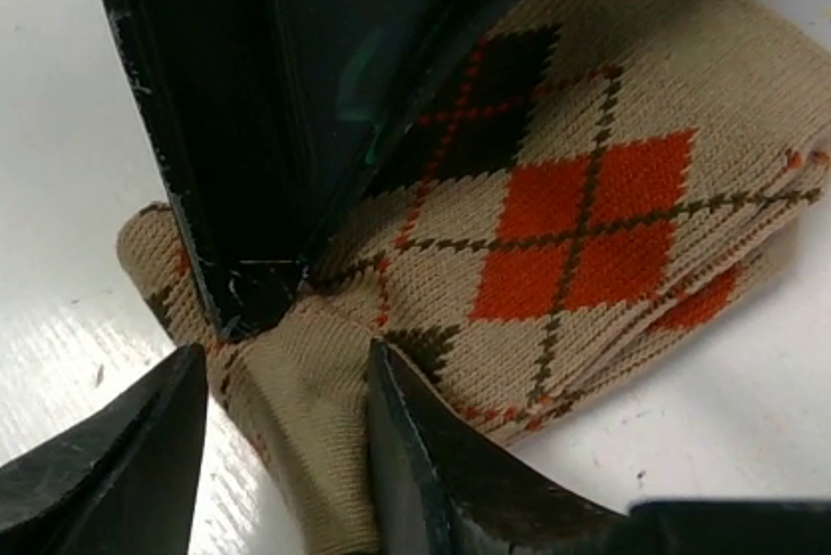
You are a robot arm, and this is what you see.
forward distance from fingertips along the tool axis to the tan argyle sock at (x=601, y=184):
3.3 cm.
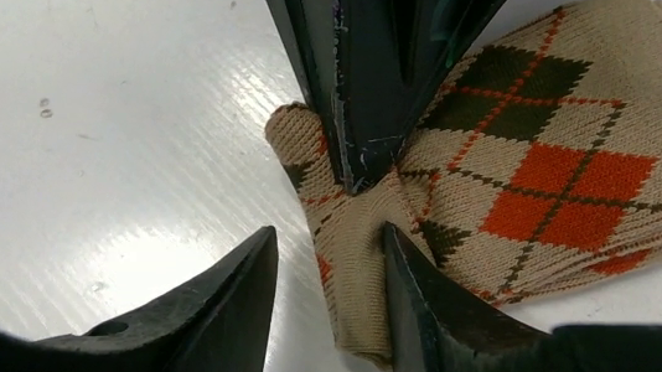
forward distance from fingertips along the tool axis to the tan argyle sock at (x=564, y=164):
1.7 cm.
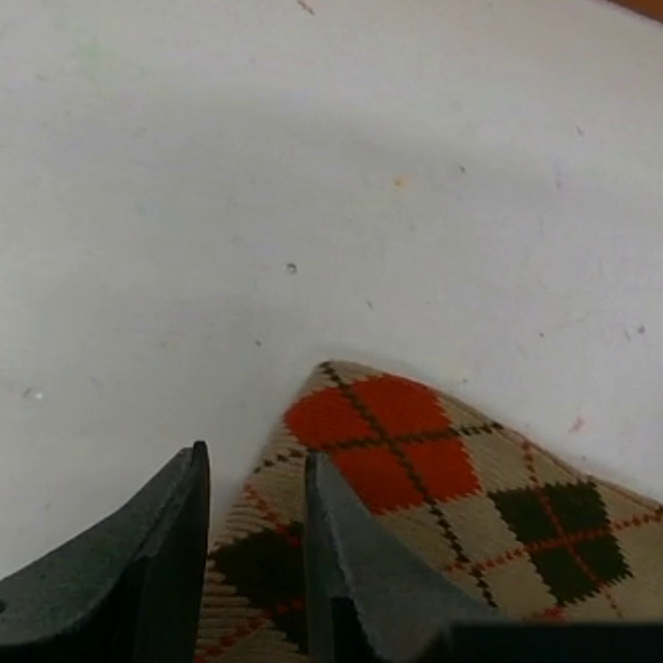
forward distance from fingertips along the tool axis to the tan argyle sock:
1.9 cm.
